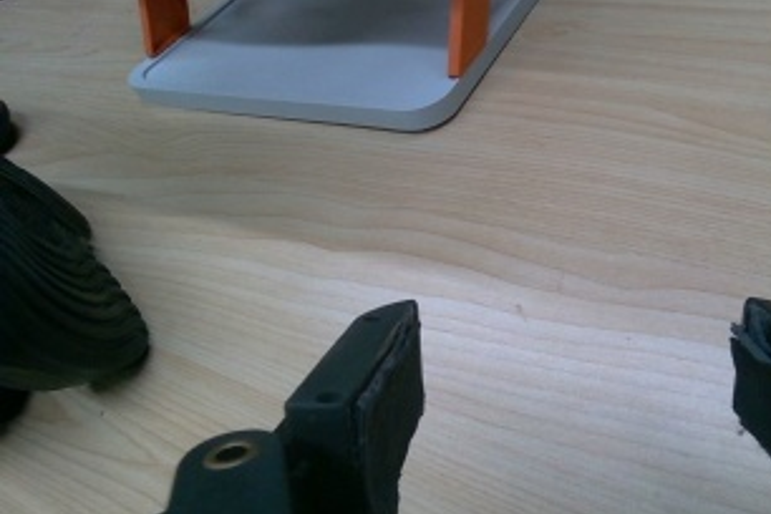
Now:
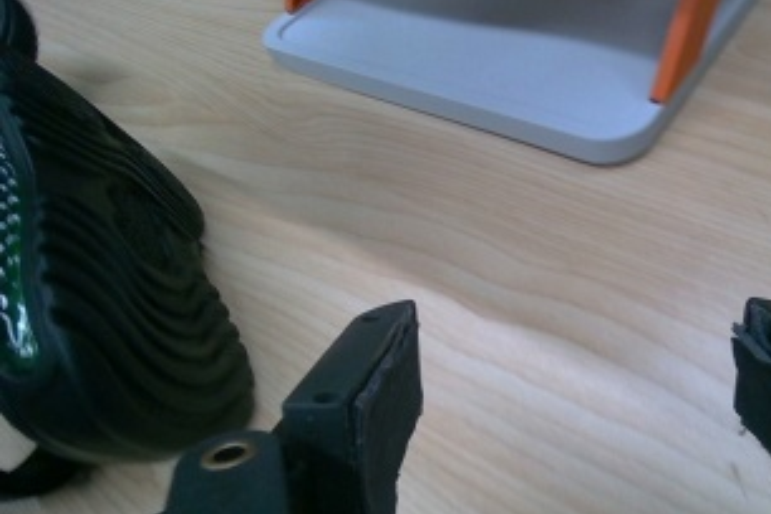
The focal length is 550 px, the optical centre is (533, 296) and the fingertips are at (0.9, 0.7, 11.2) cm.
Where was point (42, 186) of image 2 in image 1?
out of view
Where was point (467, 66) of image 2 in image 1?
[306, 77]
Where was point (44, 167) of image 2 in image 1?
out of view
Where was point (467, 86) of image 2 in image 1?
[306, 91]
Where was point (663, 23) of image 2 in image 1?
[446, 19]
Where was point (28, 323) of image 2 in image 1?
out of view
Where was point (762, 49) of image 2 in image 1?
[540, 33]
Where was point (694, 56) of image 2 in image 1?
[481, 42]
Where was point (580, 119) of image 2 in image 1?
[395, 98]
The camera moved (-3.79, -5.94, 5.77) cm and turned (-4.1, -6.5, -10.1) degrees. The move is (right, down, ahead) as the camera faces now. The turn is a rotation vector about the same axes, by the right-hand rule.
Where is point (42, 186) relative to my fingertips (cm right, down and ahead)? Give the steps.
Same point in image 1: out of view, so can't triangulate
Depth ≈ 15.2 cm
Right of the camera = (x − centre x) × depth ÷ focal length = (42 − 533) × 15.2 ÷ 550 = -13.6 cm
Down from the camera = (y − centre y) × depth ÷ focal length = (186 − 296) × 15.2 ÷ 550 = -3.0 cm
From the fingertips = (right, down, depth) − fingertips = (-13.6, -3.0, 15.2) − (0.9, 0.7, 11.2) = (-14.5, -3.7, 4.0) cm
Between the fingers? no
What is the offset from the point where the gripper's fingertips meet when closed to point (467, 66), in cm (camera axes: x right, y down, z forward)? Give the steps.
Same point in image 1: (306, 77)
Lens distortion: small
Corrected for the turn = (306, 77) rotated by (4.1, 6.5, 10.1) degrees = (414, 8)
Parallax in y = 8 − 66 = -58 px
Pixels from centre = 8 − 296 = -288 px
Depth = (focal length × move down − pixels from centre × move ahead) ÷ parallax = (550 × (-5.94) − (-288) × 5.77) ÷ (-58) = (-3267 − (-1661.76)) ÷ (-58) = -1605.24 ÷ (-58) = 27.7 cm
Right of the camera = (x − centre x) × depth ÷ focal length = (467 − 533) × 27.7 ÷ 550 = -3.3 cm
Down from the camera = (y − centre y) × depth ÷ focal length = (66 − 296) × 27.7 ÷ 550 = -11.6 cm
From the fingertips = (right, down, depth) − fingertips = (-3.3, -11.6, 27.7) − (0.9, 0.7, 11.2) = (-4.2, -12.3, 16.5) cm
Between the fingers? no
